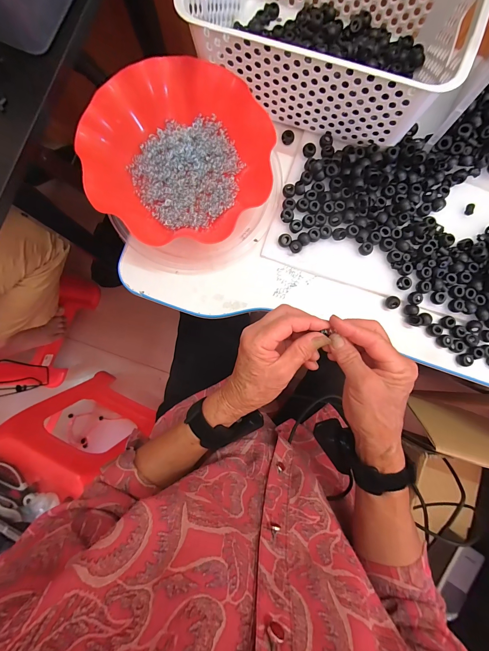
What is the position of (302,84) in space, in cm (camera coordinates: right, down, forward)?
(6.6, -27.8, 31.6)

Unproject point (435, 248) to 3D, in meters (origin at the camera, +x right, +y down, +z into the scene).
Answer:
(0.250, -0.101, 0.359)

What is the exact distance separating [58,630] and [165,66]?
0.513 m

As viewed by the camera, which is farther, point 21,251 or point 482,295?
point 21,251

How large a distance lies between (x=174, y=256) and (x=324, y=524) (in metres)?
0.360

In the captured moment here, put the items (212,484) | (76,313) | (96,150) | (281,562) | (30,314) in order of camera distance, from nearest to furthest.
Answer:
(281,562), (212,484), (96,150), (30,314), (76,313)

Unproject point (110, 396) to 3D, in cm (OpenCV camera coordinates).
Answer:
(-41.3, 21.9, 84.1)

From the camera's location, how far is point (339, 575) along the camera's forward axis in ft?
0.752

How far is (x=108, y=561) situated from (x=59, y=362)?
1.001 m

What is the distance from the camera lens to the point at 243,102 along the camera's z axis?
1.094 ft

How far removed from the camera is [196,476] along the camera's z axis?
298 mm

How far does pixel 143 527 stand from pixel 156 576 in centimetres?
3.4

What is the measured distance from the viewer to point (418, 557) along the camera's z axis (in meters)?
0.289

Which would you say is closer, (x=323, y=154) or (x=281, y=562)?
(x=281, y=562)

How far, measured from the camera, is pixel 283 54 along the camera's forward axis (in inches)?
11.46

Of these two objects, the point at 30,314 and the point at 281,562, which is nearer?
the point at 281,562

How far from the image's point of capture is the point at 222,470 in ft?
1.040

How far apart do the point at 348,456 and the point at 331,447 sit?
23 millimetres

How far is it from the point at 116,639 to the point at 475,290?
485 mm

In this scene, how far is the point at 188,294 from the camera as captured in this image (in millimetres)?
378

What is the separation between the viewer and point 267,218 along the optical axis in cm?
37.6

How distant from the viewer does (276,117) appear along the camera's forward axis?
1.230ft

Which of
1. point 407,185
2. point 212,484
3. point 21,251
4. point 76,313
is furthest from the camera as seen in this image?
point 76,313
